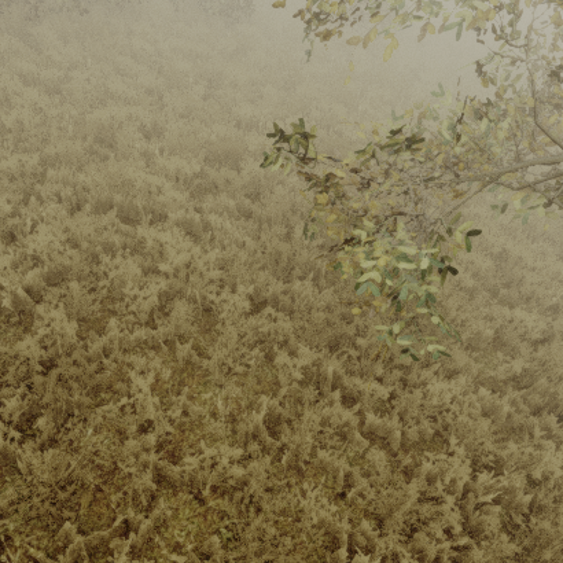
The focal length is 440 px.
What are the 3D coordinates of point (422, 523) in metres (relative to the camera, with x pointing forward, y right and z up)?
(3.94, 1.28, -2.20)

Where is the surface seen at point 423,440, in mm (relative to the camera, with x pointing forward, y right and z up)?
(4594, 1504, -1677)

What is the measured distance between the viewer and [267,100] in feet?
31.4

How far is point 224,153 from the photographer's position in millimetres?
7408

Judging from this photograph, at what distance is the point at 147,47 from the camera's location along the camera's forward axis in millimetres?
10341

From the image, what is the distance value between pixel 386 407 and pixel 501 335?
7.61 ft

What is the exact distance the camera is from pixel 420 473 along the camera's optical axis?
13.6 ft

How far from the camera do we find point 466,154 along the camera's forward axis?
4299 mm

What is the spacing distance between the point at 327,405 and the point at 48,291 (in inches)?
133

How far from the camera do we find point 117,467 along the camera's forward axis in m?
3.76

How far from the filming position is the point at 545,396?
510cm

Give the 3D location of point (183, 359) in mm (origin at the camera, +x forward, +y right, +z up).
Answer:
(4590, -1023, -813)

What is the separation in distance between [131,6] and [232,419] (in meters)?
12.2

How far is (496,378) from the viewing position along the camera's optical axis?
5486mm

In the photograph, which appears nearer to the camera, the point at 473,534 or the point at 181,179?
the point at 473,534

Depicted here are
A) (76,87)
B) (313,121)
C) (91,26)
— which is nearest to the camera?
(76,87)

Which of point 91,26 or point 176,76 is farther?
point 91,26

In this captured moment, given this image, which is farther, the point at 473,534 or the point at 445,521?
the point at 473,534

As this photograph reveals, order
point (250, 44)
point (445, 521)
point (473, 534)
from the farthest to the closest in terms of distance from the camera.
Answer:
1. point (250, 44)
2. point (473, 534)
3. point (445, 521)

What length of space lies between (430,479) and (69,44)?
11003 millimetres

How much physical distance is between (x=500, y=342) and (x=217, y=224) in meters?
4.24

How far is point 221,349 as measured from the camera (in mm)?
4521

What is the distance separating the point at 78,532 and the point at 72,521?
0.35ft
